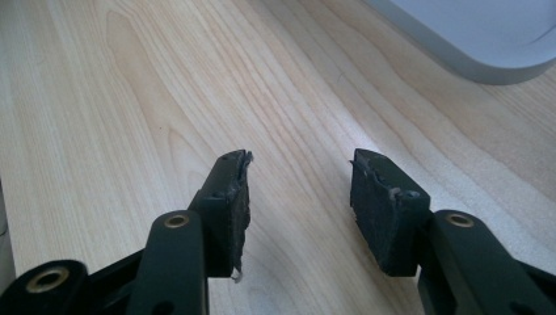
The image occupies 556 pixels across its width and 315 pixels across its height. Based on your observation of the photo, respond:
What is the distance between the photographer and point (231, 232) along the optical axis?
0.074m

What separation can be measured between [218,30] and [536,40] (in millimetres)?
154

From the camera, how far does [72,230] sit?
0.542ft

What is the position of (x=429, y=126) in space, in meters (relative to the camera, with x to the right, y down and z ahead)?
(0.064, -0.013, 0.120)

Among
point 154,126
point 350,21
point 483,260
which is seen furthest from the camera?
point 154,126

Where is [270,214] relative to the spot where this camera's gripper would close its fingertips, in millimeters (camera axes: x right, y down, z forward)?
(-12, 20, 18)

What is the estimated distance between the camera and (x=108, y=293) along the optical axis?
62 mm

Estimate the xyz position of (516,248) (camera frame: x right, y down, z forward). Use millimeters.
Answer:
(84, 32, 99)

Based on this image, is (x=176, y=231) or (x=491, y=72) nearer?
(x=176, y=231)

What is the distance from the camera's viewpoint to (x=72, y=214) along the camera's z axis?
169mm

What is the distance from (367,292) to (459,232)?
0.059 m

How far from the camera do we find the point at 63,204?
6.84 inches

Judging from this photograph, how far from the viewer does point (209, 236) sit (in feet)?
0.243

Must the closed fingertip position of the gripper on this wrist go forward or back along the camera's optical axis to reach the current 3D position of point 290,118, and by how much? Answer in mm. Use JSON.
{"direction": "forward", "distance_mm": 29}

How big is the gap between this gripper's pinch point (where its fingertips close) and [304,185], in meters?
0.019

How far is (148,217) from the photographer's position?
15.1 cm

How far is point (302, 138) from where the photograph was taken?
137 mm

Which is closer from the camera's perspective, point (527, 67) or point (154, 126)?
point (527, 67)

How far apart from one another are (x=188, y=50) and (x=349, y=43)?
0.324 ft

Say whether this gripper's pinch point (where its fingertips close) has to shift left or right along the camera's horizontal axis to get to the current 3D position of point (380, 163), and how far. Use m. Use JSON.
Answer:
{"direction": "right", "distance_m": 0.022}

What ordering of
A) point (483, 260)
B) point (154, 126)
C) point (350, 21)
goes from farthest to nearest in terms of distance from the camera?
point (154, 126)
point (350, 21)
point (483, 260)

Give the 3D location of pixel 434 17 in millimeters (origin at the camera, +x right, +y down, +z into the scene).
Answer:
(68, -61, 123)

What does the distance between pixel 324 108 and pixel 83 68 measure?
183mm

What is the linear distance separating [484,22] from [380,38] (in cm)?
4.2

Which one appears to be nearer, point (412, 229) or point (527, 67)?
point (412, 229)

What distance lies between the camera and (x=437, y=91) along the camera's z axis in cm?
12.4

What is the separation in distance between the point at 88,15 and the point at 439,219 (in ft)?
0.908
